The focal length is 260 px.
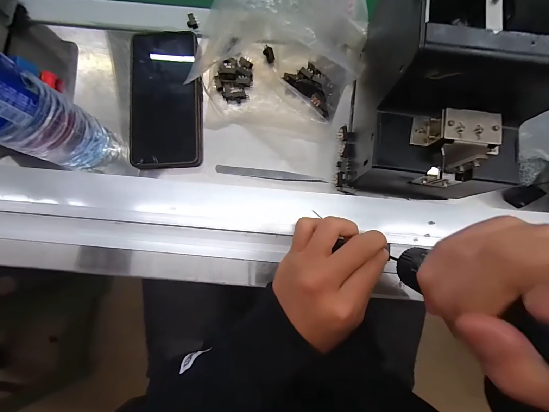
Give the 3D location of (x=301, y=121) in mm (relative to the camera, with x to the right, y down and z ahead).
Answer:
(33, -103, 311)

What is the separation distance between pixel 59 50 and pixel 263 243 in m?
0.42

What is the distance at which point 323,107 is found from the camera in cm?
30.4

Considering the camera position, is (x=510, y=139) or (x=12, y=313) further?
(x=12, y=313)

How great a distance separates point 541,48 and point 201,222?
0.962 ft

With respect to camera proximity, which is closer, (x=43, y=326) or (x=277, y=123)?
(x=277, y=123)

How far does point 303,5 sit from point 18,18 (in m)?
0.36

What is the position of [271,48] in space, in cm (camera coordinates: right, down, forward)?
(-0.4, -19.3, 31.2)

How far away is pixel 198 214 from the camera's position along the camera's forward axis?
0.895 ft

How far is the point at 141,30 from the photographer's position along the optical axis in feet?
1.04

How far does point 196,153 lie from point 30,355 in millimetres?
1320

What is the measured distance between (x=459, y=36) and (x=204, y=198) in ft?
0.82

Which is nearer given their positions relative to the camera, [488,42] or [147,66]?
[488,42]

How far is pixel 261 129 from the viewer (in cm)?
31.1

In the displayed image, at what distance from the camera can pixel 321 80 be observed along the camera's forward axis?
306 mm

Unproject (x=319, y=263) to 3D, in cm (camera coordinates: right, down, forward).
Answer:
(3.6, 4.6, 20.3)

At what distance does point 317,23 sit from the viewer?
29.2cm

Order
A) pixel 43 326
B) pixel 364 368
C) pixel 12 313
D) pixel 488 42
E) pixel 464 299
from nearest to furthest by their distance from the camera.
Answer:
pixel 464 299 < pixel 488 42 < pixel 364 368 < pixel 12 313 < pixel 43 326

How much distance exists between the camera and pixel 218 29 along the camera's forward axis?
30.3 cm

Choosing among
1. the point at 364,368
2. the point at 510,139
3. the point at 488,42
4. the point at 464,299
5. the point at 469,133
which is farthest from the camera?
the point at 364,368

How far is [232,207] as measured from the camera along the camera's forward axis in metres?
0.28

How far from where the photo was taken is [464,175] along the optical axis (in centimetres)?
22.7

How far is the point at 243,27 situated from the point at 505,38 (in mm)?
257
